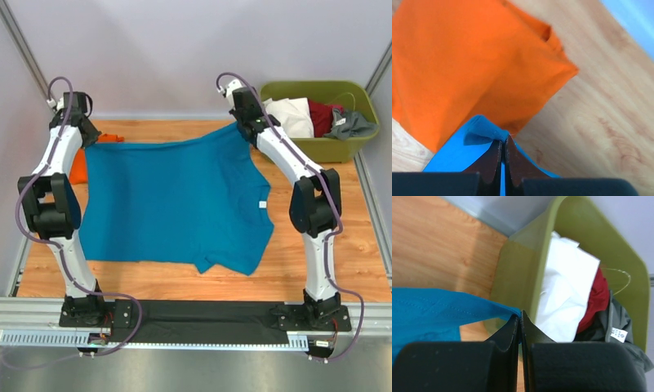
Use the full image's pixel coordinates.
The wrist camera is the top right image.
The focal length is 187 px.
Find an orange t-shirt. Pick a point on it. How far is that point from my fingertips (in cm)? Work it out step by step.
Where the fingertips would meet: pixel (503, 141), depth ~ 14.9 cm
Orange t-shirt: pixel (463, 66), depth ~ 22.4 cm
Forward = object depth - fingertip depth = 22.4 - 14.9 = 7.5 cm
Right of the fingertips ~ -4.9 cm
Down from the fingertips ~ -7.9 cm
Distance = sqrt(forward**2 + right**2 + down**2) = sqrt(7.5**2 + (-4.9)**2 + (-7.9)**2) = 11.9 cm
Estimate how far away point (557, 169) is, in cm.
30.8
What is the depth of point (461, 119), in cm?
23.2
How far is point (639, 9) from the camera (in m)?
0.277
